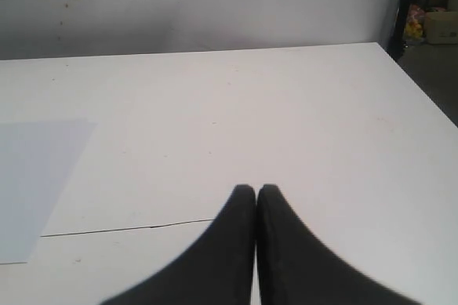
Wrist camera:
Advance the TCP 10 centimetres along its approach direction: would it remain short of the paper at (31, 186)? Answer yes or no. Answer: Yes.
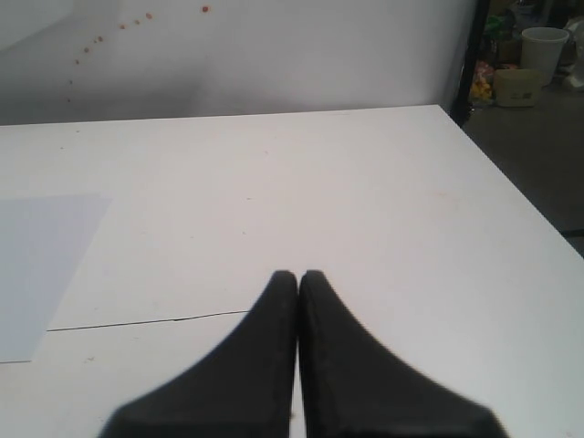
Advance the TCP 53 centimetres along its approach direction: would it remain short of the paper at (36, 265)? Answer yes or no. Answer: No.
